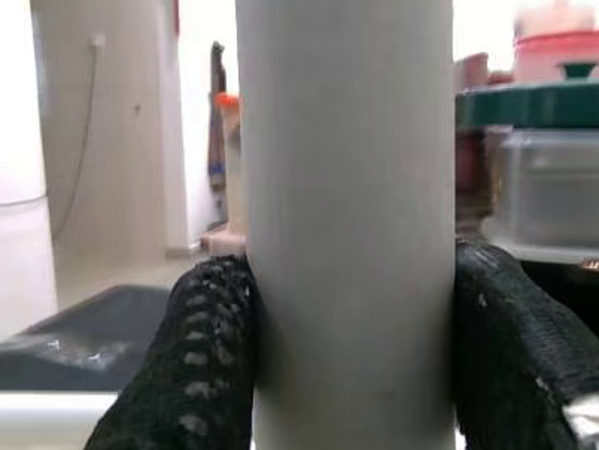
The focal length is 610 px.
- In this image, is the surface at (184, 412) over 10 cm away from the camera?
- no
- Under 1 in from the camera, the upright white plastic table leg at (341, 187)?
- no
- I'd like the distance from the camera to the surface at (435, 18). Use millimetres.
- 81 mm
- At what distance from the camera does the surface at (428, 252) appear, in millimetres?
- 84 mm
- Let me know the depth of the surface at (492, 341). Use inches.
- 3.0 in
